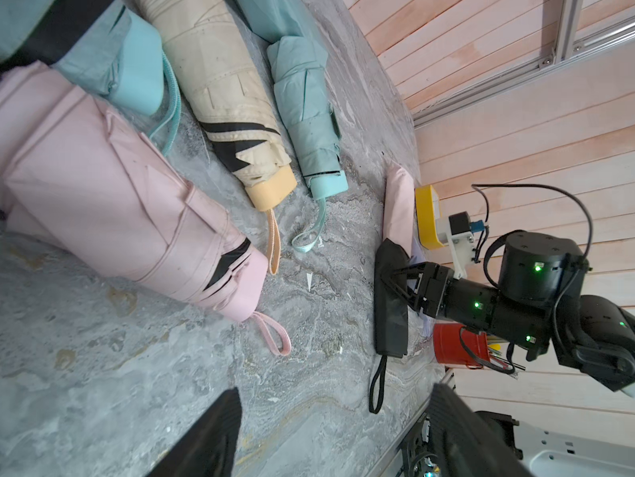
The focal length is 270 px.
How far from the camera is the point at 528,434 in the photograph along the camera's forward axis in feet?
1.27

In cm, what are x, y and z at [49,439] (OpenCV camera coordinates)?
(-12.1, 8.5, 12.9)

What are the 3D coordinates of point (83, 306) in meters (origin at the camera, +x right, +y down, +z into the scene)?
(-0.120, 0.033, 0.147)

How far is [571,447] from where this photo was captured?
354 millimetres

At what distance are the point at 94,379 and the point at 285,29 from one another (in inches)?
12.19

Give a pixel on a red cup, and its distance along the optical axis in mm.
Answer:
[453,344], 588 mm

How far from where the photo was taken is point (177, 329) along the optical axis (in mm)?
179

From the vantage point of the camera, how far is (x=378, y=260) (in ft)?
1.36

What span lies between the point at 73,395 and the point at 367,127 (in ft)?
1.60

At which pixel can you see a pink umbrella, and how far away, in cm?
(105, 195), 12.5 cm

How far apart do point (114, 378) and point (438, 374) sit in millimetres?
626

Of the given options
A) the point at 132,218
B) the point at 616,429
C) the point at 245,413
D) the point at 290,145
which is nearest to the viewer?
the point at 132,218

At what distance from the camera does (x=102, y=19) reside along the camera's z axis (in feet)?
0.49

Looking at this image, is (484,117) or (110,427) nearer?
(110,427)

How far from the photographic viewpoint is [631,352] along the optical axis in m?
0.24

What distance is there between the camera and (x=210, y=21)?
18.7 cm

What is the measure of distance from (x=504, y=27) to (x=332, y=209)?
0.63 m

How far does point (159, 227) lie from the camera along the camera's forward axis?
143 mm

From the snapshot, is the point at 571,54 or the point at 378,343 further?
the point at 571,54
